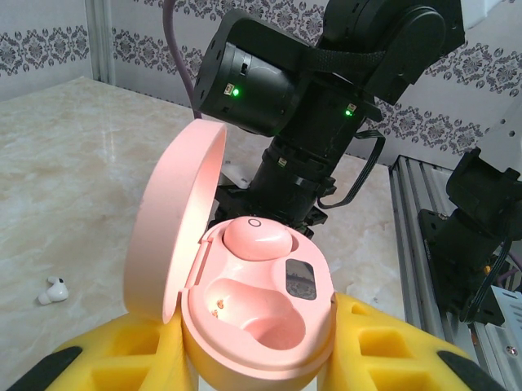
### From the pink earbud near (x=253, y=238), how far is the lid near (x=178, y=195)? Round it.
Estimated: 4 cm.

